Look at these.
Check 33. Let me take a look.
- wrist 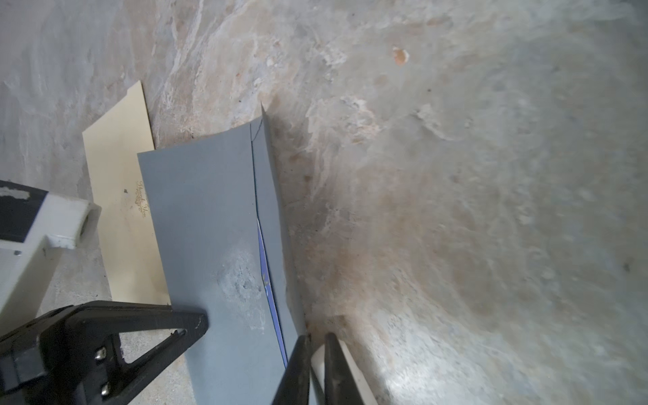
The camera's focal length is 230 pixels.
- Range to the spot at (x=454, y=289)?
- around 0.122 m
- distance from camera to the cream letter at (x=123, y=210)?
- around 0.239 m
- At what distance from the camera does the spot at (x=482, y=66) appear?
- around 0.118 m
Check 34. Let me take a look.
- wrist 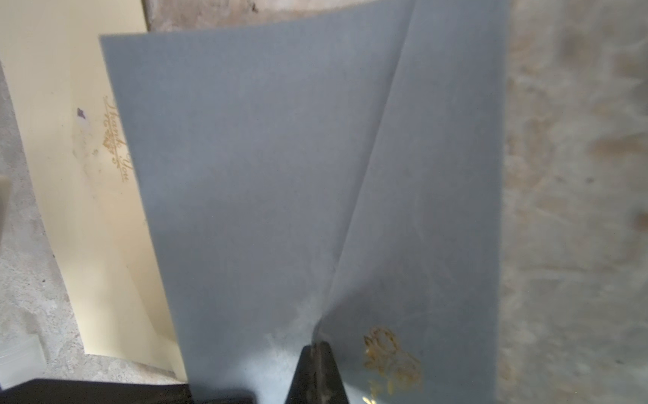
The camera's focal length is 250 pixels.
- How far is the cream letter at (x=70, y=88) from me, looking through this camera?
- around 0.122 m
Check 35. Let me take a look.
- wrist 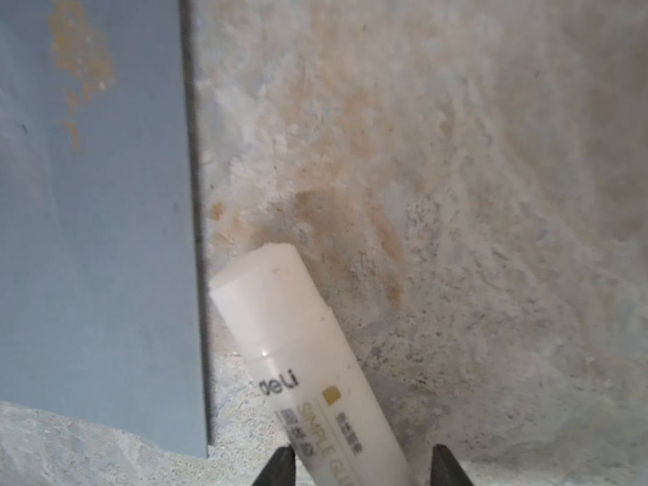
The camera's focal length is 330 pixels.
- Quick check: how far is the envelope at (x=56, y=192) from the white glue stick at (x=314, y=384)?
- around 0.096 m
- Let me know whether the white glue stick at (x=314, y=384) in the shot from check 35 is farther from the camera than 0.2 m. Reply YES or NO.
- NO
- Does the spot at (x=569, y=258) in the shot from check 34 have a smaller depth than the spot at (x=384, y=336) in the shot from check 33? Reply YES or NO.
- YES
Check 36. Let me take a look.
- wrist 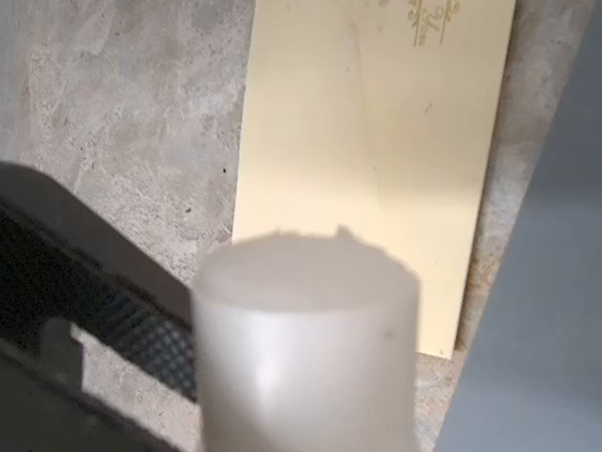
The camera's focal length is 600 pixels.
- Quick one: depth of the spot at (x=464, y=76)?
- around 0.205 m
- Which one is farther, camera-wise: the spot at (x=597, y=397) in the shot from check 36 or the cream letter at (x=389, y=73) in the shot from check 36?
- the cream letter at (x=389, y=73) in the shot from check 36
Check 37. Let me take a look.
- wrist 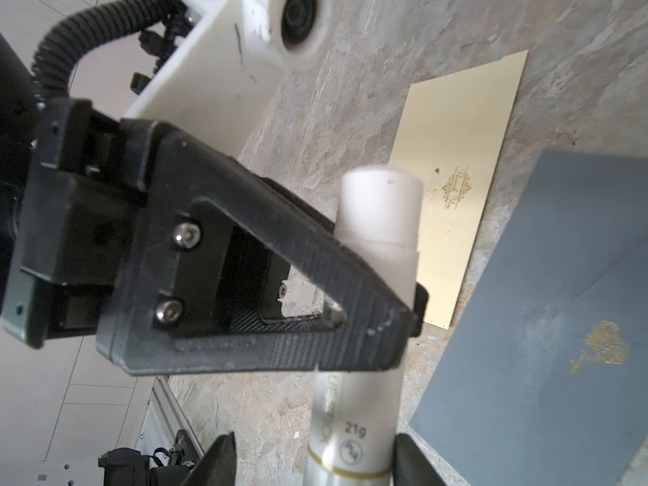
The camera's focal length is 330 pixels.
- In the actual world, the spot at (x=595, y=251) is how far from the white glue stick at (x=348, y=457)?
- around 0.211 m
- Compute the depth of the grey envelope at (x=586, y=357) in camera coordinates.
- around 0.195 m
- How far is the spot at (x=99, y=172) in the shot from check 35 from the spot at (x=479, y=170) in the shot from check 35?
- around 0.104 m
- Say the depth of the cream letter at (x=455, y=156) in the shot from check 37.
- around 0.302 m
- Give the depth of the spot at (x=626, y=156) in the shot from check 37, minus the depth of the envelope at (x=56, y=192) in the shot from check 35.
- 0.107 m
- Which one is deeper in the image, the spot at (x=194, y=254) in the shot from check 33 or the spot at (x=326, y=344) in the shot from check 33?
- the spot at (x=194, y=254) in the shot from check 33
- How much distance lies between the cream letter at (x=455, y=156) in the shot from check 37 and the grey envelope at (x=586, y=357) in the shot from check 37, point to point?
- around 0.174 m
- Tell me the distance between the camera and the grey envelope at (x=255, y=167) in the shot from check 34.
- around 0.089 m
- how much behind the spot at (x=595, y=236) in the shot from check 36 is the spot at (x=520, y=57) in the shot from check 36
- around 0.027 m
